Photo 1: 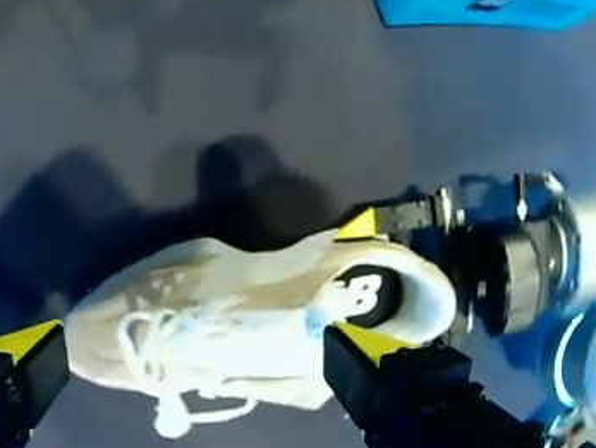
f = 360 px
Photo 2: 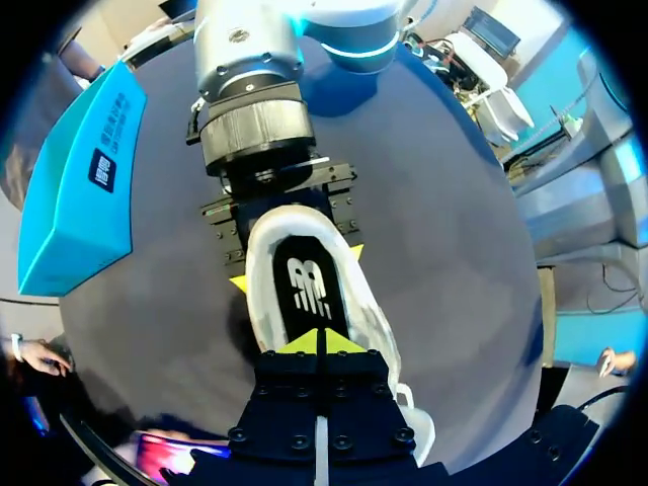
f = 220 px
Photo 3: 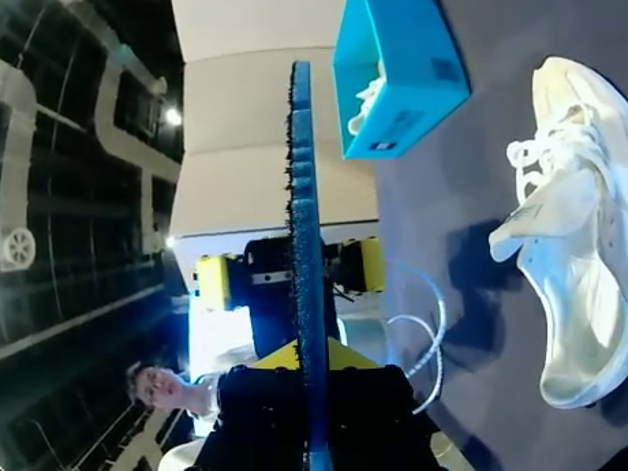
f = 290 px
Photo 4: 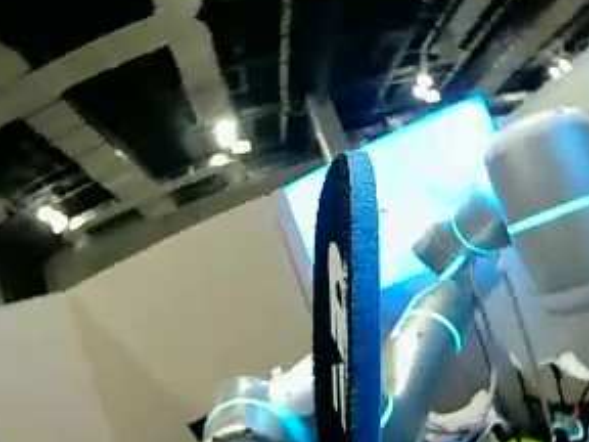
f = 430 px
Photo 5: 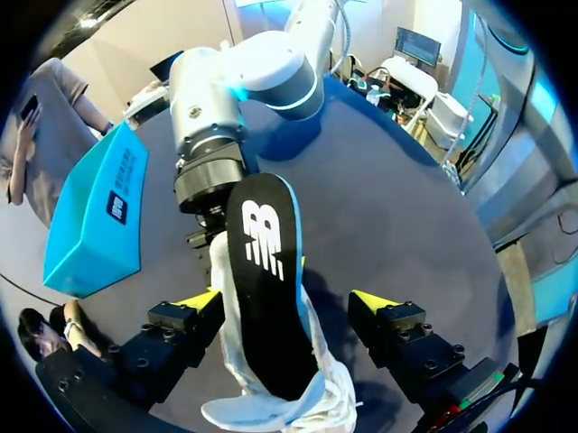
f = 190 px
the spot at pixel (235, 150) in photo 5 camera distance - 181 millimeters.
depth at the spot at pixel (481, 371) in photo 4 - 1978 millimeters.
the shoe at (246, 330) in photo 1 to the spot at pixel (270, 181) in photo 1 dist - 136 millimeters.
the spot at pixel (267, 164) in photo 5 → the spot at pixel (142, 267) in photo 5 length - 308 millimeters.
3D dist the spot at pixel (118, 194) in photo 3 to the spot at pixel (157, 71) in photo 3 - 2637 millimeters.
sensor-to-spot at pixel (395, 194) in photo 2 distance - 252 millimeters.
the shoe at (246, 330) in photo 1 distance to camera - 204 millimeters.
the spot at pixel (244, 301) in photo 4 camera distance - 2352 millimeters.
